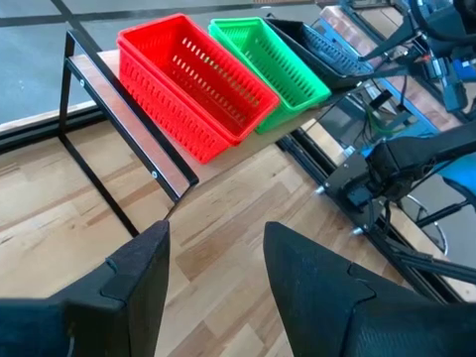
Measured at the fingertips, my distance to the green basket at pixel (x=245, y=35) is 0.42 m.
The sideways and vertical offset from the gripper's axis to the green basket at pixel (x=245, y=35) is 0.06 m right and 0.10 m up.
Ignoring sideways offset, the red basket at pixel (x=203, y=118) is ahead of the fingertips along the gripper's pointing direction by 0.20 m.
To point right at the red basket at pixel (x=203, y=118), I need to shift 0.00 m left and 0.01 m up.
